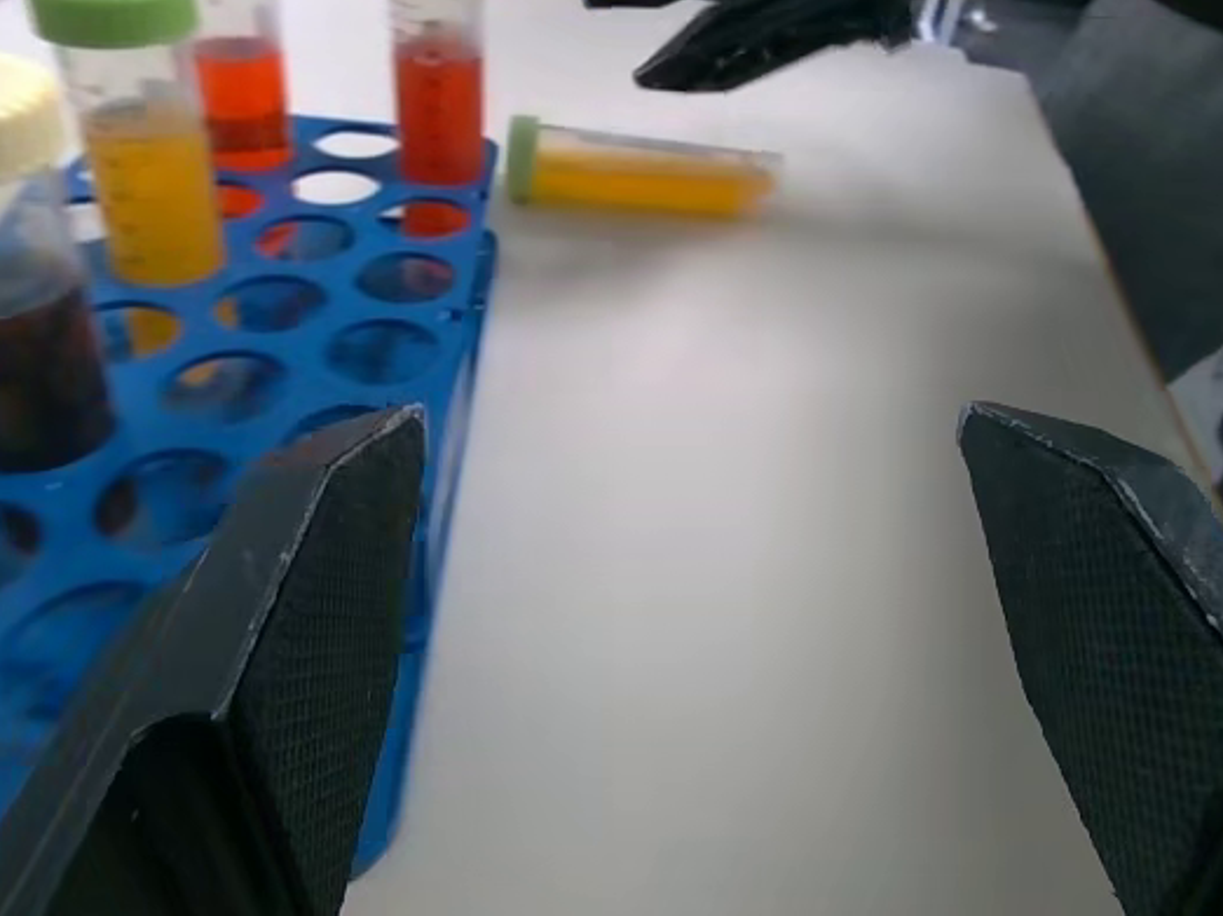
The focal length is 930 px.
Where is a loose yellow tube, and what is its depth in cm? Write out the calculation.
Pixel: (650, 176)
Edge pixels: (634, 213), (645, 139)
Span in the image = √((645 - 634)² + (213 - 139)²) = 75 px
Real span ≈ 3.1 cm
Depth = focal length × real span / span in the image = 930 × 3.1 / 75 = 38.4 cm
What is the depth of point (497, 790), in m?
0.184
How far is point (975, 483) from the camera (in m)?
0.097
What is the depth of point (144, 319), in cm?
24.1
